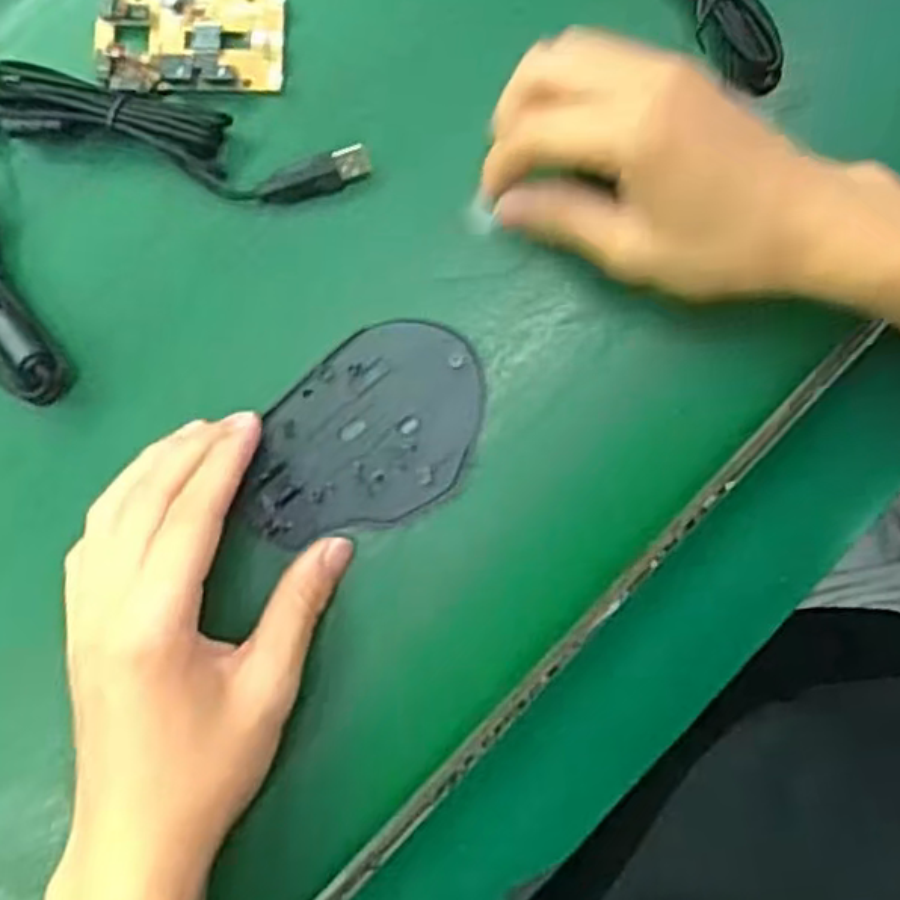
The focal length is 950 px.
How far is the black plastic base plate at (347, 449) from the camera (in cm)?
38.9
